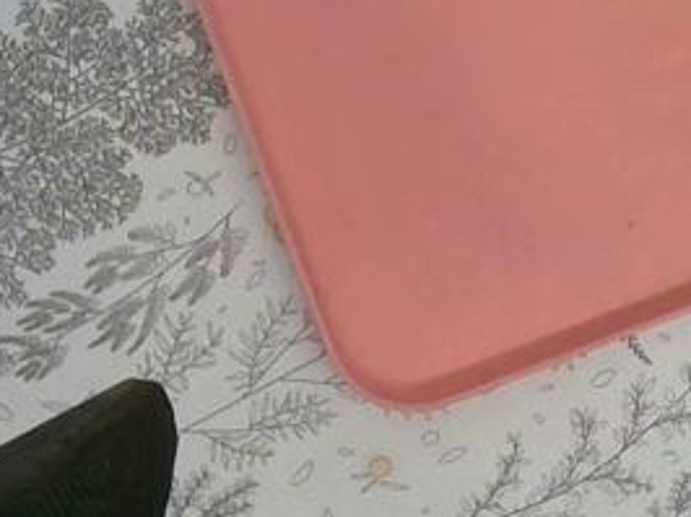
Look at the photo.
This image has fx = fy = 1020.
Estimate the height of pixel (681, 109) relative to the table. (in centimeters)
It's 0.0 centimetres up.
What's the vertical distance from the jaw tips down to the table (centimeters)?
I'd estimate 24.1 centimetres.
